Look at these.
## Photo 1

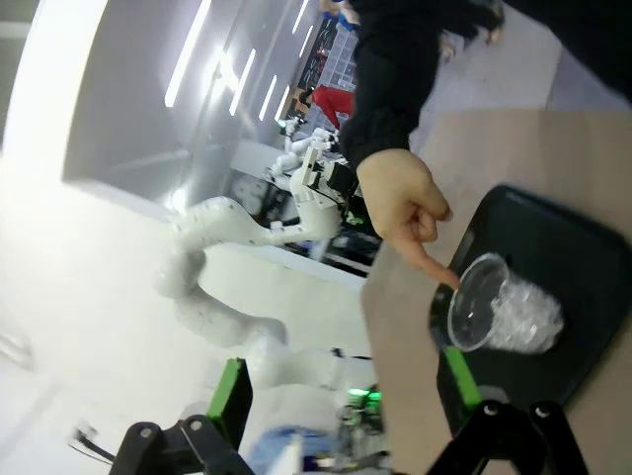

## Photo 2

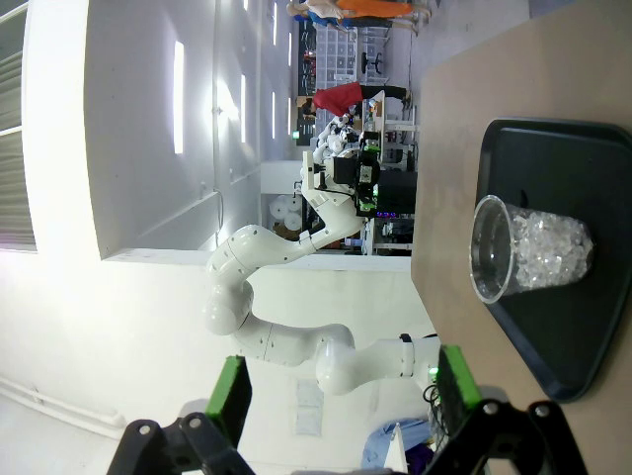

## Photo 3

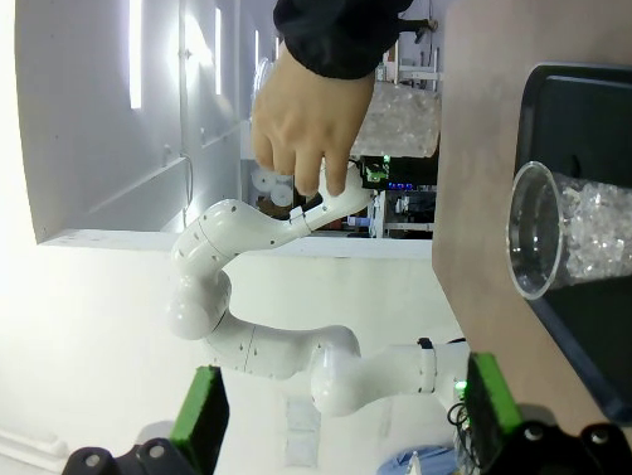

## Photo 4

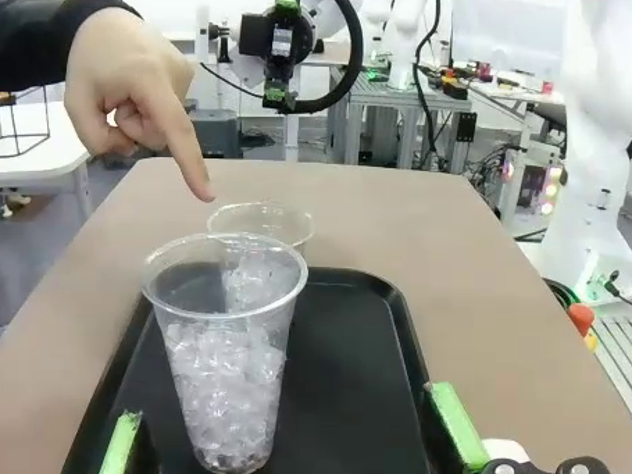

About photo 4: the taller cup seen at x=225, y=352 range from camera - 25.1 cm
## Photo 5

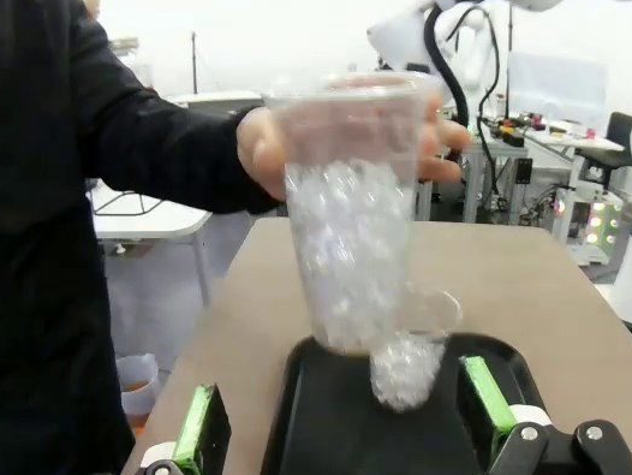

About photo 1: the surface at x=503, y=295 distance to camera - 27.6 cm
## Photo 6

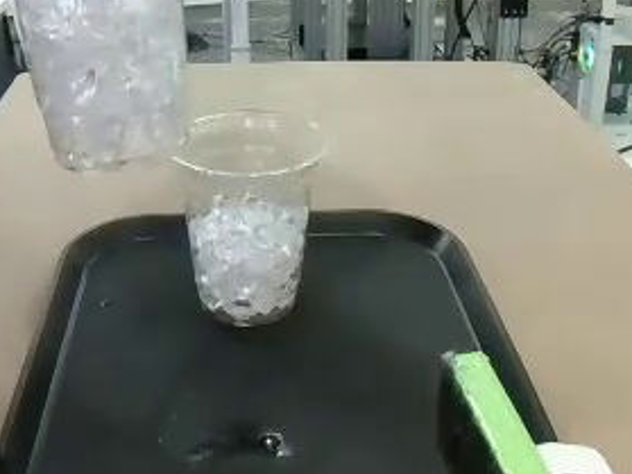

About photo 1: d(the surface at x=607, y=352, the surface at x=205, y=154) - 504.5 cm
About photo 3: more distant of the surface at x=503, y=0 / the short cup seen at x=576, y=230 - the surface at x=503, y=0
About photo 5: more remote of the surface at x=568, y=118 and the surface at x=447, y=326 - the surface at x=568, y=118
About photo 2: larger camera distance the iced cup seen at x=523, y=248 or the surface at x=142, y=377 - the surface at x=142, y=377
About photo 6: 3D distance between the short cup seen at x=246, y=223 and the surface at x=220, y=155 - 5.6 cm
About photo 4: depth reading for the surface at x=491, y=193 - 274.0 cm
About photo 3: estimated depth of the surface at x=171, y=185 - 389.6 cm
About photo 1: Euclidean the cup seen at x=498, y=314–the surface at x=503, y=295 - 1.8 cm
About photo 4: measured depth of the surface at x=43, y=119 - 106.3 cm
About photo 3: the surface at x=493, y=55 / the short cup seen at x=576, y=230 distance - 45.9 cm
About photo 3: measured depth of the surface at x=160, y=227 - 366.8 cm
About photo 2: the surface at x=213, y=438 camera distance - 8.8 cm
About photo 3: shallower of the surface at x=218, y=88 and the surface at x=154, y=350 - the surface at x=154, y=350
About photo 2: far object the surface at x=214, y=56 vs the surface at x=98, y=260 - the surface at x=214, y=56
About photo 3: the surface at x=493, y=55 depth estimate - 60.0 cm
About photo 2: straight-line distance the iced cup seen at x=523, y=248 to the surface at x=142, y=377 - 248.8 cm
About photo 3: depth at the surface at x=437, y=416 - 226.8 cm
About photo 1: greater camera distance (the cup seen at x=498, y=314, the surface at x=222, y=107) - the surface at x=222, y=107
